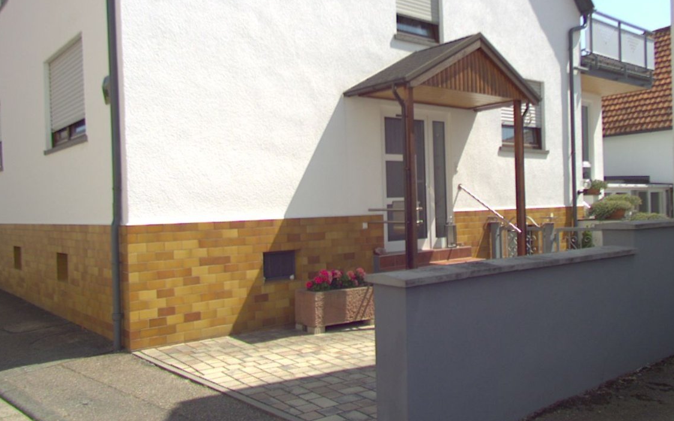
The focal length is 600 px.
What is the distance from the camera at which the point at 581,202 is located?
1174cm

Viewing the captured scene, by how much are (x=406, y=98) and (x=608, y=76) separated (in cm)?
721

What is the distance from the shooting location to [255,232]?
7201mm

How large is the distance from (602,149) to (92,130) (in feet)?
39.3

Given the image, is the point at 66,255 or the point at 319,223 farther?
the point at 66,255

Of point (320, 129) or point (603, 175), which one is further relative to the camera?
point (603, 175)

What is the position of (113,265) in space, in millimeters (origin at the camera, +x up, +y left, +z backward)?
(-594, 2481, -6745)

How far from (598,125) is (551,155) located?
4179 mm

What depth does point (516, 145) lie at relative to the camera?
1058 centimetres

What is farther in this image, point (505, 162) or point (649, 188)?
point (649, 188)

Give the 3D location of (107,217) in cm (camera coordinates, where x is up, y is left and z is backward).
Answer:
(-8, 260, -688)

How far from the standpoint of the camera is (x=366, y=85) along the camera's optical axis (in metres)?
7.98

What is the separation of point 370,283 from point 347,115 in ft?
7.32

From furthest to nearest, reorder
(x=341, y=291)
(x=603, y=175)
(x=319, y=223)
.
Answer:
(x=603, y=175), (x=319, y=223), (x=341, y=291)

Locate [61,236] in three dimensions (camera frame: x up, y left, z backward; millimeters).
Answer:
(-358, 3817, -8421)

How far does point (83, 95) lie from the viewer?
7.79 meters

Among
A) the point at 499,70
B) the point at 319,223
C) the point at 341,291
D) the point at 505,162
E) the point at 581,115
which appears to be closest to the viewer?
the point at 341,291

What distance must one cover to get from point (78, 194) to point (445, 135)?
212 inches

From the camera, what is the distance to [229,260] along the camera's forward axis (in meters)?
7.01

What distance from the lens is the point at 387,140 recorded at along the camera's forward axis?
8.69 meters

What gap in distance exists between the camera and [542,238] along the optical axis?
30.3 feet

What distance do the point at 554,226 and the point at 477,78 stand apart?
2.66 meters

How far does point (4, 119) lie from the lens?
37.4 ft
